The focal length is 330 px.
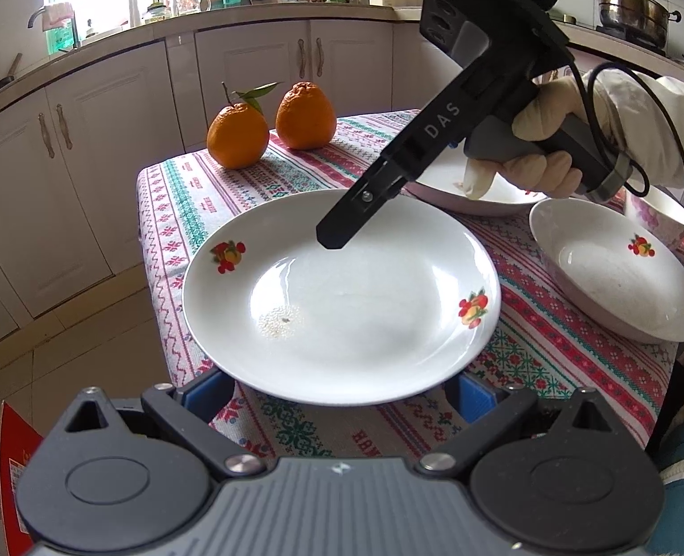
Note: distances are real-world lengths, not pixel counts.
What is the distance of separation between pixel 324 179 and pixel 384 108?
3.564 feet

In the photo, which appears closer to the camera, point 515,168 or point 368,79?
point 515,168

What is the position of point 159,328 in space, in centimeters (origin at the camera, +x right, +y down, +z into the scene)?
(-12.3, 3.3, 19.9)

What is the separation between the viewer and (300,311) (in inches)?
7.39

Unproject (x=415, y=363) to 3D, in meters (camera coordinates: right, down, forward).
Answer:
(0.036, 0.041, 0.154)

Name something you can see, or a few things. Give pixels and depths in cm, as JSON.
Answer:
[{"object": "smaller white bowl", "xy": [612, 277], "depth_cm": 21.8}, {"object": "bench", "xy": [299, 175], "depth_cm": 35.8}]

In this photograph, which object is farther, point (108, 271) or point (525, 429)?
point (108, 271)

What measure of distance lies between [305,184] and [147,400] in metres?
0.293

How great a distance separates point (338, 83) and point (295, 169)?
0.904 metres

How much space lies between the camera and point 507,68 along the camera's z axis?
0.130 metres

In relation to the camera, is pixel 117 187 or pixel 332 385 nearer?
pixel 332 385

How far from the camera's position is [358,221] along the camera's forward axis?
16.2 cm

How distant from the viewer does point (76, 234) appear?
2.580ft

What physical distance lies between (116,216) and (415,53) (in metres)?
1.183

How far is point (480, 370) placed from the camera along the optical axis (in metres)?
0.167

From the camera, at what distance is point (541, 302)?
205mm

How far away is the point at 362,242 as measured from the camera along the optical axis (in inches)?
9.03

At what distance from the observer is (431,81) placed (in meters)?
1.035
